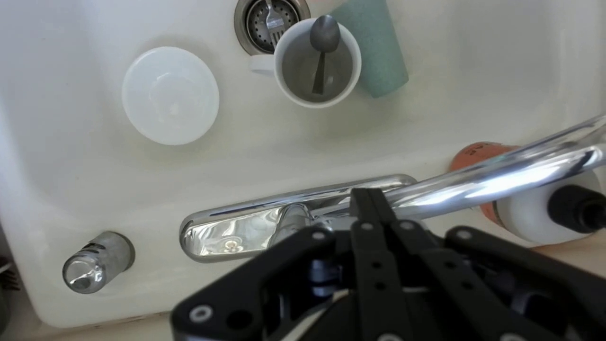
Question: To centre the white saucer at (169,85) by extending the frame, which side should I extend, left or right? Answer in JSON.
Answer: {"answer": "left"}

Question: Suppose the image is a map with north at the top. Is the faucet at (228,232) north of the white mug at (291,64)? Answer in JSON.
Answer: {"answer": "no"}

